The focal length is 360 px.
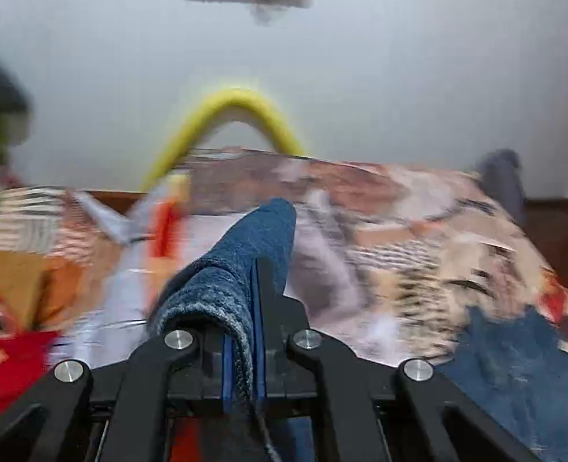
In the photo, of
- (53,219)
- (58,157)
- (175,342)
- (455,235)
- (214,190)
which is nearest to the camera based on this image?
(175,342)

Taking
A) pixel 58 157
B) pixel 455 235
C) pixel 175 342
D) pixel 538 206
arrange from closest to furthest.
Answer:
pixel 175 342 → pixel 455 235 → pixel 58 157 → pixel 538 206

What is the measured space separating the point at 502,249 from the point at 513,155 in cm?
110.7

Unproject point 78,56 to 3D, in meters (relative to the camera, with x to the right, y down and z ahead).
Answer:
(-0.737, -0.616, 1.016)

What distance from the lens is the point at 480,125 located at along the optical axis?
4.546 ft

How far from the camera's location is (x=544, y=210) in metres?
1.74

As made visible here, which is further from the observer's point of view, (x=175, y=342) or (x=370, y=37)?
(x=370, y=37)

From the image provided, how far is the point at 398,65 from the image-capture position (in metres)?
1.19

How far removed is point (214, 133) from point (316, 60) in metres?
0.47

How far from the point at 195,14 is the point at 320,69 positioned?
0.48 meters

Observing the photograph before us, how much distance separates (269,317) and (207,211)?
1.268 feet

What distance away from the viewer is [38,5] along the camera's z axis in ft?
2.83

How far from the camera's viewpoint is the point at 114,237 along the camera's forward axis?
71.0 centimetres

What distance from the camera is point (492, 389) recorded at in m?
0.33

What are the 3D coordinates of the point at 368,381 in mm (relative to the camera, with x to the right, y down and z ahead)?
(20, 35, 76)

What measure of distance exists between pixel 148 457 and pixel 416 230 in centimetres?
61.4

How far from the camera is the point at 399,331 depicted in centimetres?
47.0

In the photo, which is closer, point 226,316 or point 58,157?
point 226,316

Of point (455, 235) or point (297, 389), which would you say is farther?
point (455, 235)

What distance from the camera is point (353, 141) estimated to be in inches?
53.96

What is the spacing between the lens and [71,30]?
37.48 inches

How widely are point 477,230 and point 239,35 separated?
3.164 ft

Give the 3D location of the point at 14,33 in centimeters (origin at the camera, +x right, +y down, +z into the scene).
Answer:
(-101.0, -71.9, 89.9)
